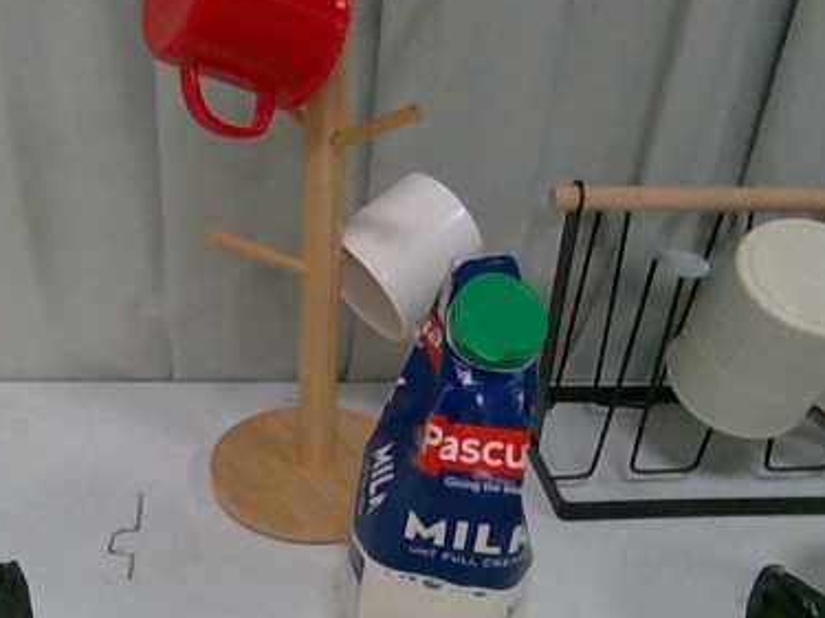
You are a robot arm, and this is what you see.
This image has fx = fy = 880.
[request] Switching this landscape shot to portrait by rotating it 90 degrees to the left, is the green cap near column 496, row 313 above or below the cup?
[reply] above
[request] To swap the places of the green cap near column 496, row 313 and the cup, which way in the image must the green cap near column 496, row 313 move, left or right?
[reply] left
